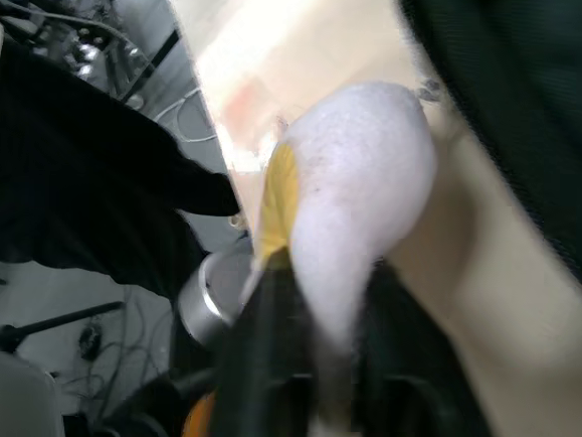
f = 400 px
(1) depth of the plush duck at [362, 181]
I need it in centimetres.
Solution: Roughly 7.2 centimetres from the viewpoint.
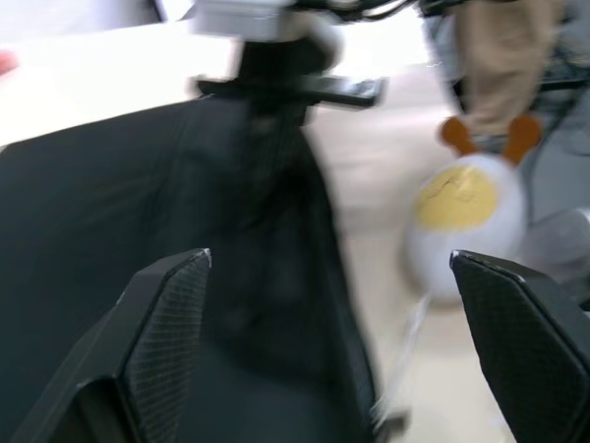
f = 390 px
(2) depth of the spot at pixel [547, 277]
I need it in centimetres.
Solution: Roughly 7.7 centimetres from the viewpoint.
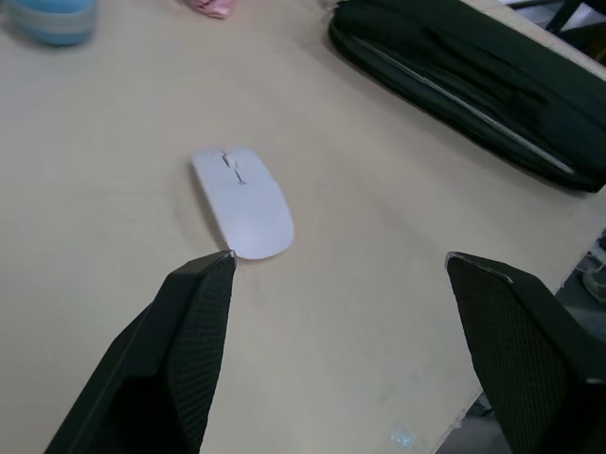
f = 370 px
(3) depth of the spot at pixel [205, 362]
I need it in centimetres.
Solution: Roughly 7.4 centimetres from the viewpoint.
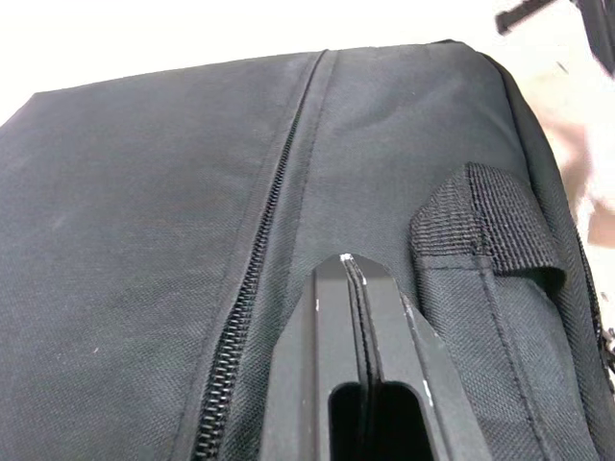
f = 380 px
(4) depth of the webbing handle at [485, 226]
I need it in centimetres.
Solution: Roughly 10.4 centimetres from the viewpoint.
